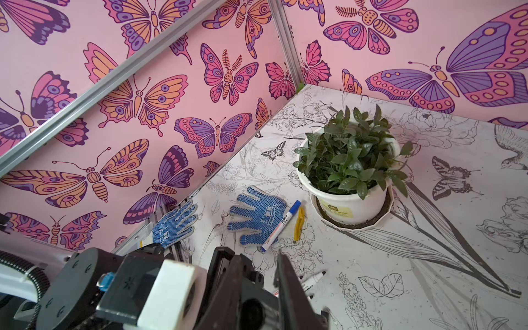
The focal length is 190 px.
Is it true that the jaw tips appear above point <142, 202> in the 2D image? No.
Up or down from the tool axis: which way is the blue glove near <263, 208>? You'd move down.
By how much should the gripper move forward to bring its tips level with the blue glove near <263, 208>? Approximately 0.33 metres.
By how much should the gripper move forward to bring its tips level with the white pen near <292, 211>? Approximately 0.28 metres.
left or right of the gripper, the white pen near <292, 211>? Should be right.
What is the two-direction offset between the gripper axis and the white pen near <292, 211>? Shift 0.08 metres to the right and 0.21 metres down.
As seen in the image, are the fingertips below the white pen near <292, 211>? Yes.
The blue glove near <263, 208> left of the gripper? no
